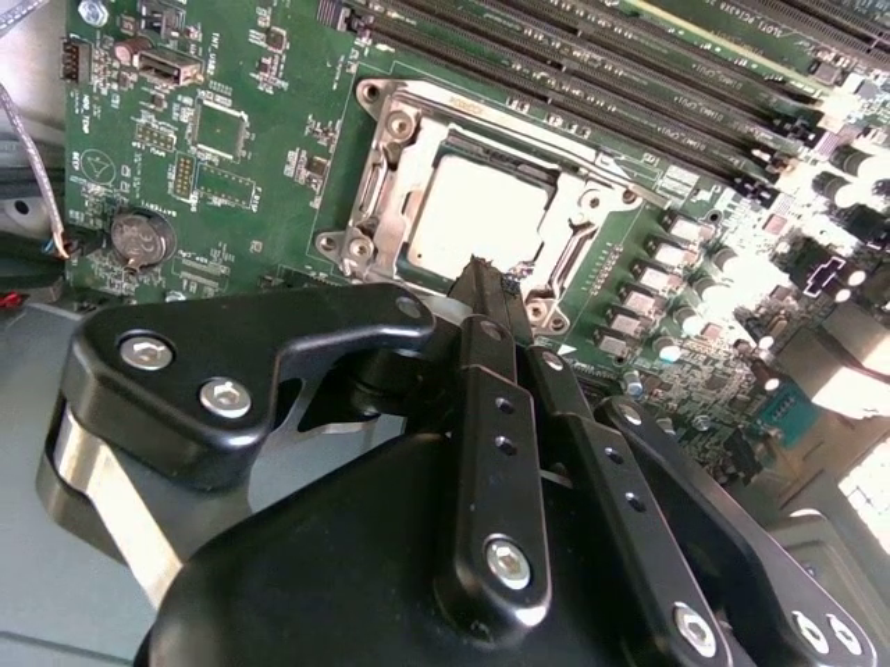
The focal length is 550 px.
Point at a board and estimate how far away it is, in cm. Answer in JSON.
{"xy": [207, 125], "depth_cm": 18.5}
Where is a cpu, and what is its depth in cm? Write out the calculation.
Pixel: (487, 223)
Endpoints: (423, 204), (536, 249)
Apparent size = sqrt((536 - 423)^2 + (249 - 204)^2) = 122 px
Real size ≈ 4.3 cm
Depth = focal length * real size / apparent size = 550 * 4.3 / 122 = 19.4 cm
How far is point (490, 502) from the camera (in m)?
0.071
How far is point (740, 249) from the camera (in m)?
0.200
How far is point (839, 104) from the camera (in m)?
0.156
